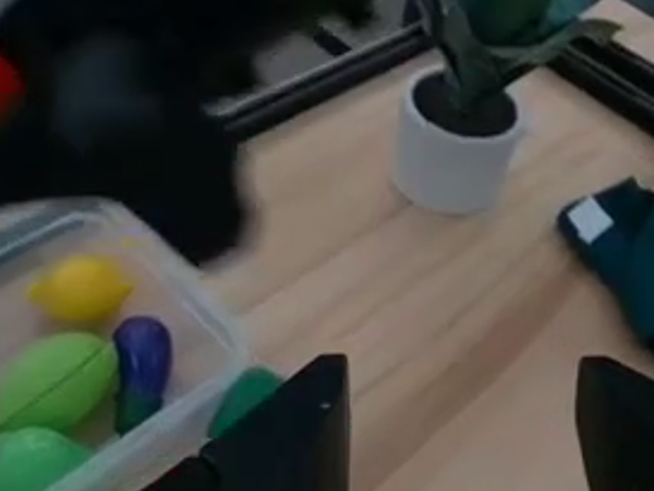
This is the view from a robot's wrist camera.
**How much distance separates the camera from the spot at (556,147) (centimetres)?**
roughly 68.3 cm

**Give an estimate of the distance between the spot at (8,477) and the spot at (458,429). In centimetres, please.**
roughly 25.5 cm

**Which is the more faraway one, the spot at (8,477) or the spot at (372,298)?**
the spot at (372,298)

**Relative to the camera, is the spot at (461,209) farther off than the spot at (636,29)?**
no

